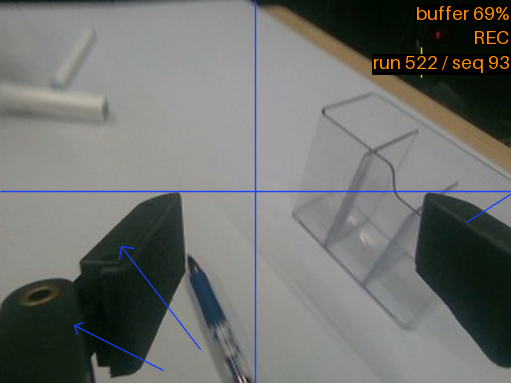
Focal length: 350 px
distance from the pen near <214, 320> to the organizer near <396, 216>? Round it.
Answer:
13 cm
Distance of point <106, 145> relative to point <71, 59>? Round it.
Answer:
16 cm
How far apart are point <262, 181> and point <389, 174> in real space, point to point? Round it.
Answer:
14 cm
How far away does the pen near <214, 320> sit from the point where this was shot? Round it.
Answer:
21 cm
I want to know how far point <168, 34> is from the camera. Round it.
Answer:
51 cm
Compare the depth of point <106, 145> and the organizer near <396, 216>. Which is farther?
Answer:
point <106, 145>
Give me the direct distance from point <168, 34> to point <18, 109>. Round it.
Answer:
26 cm
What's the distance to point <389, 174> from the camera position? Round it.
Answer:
20 cm
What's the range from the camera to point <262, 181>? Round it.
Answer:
32 cm
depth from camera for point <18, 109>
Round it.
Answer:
33 cm
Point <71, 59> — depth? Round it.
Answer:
41 cm
